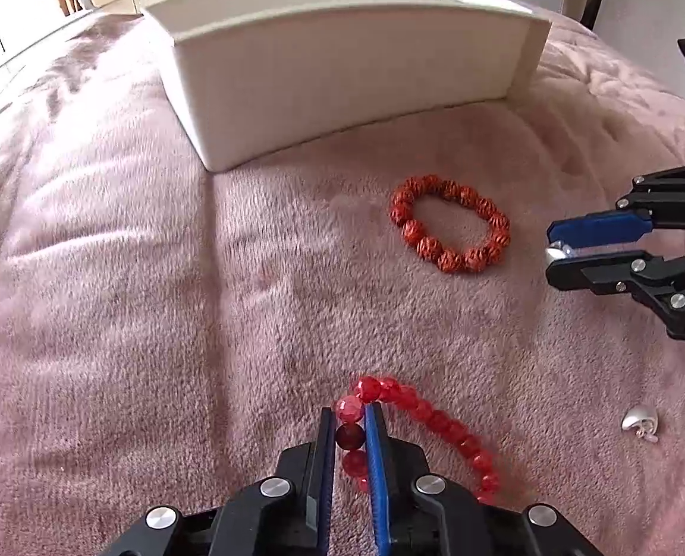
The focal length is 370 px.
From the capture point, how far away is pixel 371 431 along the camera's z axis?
0.330ft

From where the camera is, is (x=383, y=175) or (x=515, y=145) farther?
(x=515, y=145)

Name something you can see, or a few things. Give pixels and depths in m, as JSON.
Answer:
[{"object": "white open-topped box", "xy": [340, 75], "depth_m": 0.204}, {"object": "pink plush blanket", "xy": [102, 331], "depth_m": 0.147}]

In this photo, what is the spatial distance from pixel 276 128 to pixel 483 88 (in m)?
0.19

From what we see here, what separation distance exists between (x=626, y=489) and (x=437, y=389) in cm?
13.4

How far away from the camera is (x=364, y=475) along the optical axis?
11.5cm

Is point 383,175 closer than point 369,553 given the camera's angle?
No

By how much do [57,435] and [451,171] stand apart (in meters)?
0.27

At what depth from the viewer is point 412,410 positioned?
0.14m

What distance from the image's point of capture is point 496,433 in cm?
14.6

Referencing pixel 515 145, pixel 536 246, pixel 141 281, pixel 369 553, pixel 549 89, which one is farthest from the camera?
pixel 549 89

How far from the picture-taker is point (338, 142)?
0.24 metres

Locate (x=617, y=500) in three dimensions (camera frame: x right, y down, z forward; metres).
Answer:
(0.150, 0.113, 0.127)

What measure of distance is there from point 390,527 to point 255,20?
0.667 ft

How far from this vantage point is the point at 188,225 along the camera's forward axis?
191 millimetres

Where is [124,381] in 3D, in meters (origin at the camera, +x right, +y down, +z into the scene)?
(-0.096, 0.042, 0.135)

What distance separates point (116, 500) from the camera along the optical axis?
0.10 m

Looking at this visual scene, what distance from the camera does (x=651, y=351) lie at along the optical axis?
6.86 inches
